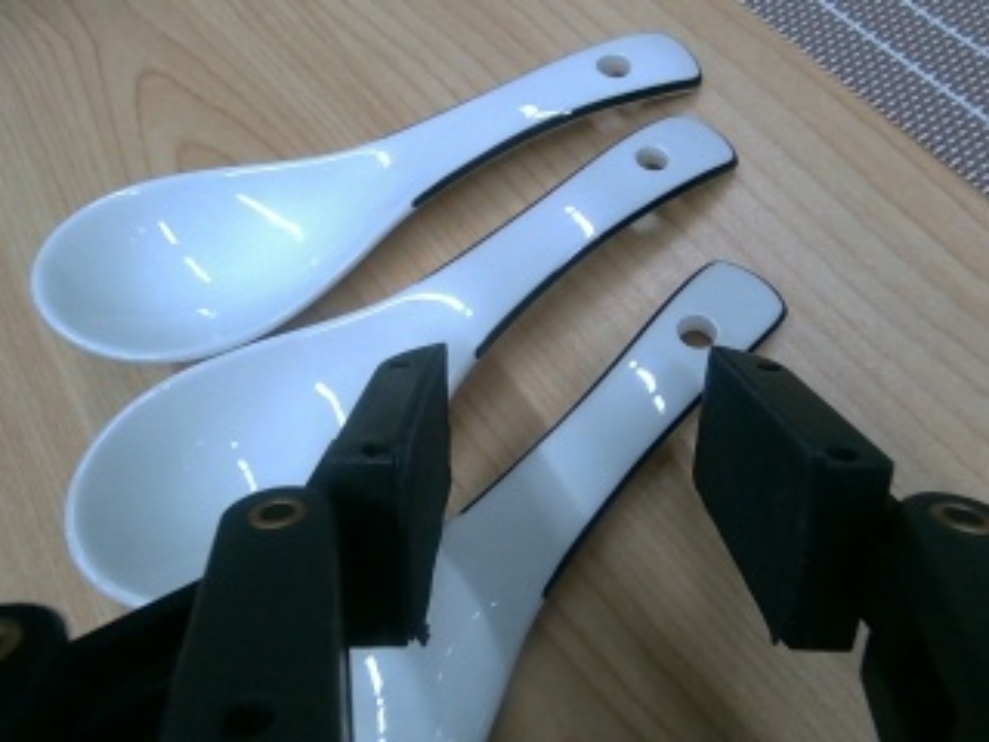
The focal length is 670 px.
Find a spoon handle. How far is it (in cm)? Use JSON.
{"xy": [632, 69], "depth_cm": 13.8}
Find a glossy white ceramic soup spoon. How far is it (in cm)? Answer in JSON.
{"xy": [424, 687], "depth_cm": 9.8}
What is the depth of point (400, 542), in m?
0.071
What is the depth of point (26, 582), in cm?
12.3
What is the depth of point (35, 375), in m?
0.139
